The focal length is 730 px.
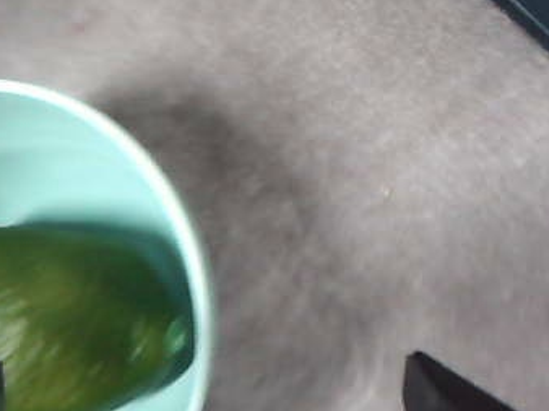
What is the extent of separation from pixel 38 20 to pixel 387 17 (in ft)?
0.362

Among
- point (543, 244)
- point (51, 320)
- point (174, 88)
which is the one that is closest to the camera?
point (51, 320)

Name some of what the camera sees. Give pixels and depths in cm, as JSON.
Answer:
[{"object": "avocado", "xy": [18, 322], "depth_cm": 17.3}]

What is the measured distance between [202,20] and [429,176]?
0.082 m

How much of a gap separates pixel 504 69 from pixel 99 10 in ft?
0.399

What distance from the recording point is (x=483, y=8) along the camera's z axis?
0.207 metres

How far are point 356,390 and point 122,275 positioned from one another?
0.073 m

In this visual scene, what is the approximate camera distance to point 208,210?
218mm

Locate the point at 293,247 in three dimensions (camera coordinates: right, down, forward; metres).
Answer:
(0.005, 0.012, 0.212)

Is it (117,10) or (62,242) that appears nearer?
(62,242)

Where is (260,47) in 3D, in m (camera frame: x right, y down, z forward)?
(-0.004, -0.047, 0.218)

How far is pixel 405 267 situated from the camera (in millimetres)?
206

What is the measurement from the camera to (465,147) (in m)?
0.205

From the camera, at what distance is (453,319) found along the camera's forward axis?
0.667 ft

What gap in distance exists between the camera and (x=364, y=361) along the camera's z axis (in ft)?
0.679

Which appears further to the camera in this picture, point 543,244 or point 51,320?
point 543,244

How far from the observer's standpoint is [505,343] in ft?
0.658

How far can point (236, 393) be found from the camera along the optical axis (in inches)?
8.41
